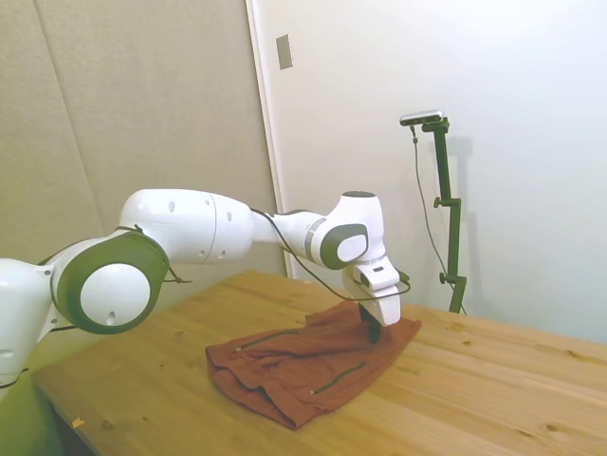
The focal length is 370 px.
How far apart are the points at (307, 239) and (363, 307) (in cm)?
24.4
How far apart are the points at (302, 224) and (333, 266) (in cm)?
10.6
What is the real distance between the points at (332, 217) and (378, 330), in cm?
29.4
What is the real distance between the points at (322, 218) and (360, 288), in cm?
19.8
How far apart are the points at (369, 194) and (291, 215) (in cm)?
16.1
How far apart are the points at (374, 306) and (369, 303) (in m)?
0.022
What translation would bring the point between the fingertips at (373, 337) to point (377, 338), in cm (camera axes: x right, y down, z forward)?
0.6, -0.5, -2.3
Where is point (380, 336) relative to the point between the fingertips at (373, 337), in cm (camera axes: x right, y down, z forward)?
1.3, -0.9, -2.3
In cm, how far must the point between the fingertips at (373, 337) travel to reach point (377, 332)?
3.7
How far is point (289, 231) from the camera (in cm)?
74.0
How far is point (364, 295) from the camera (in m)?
0.792
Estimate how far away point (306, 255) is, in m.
0.714
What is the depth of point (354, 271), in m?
0.754
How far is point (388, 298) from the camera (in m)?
0.713
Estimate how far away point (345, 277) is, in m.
0.883
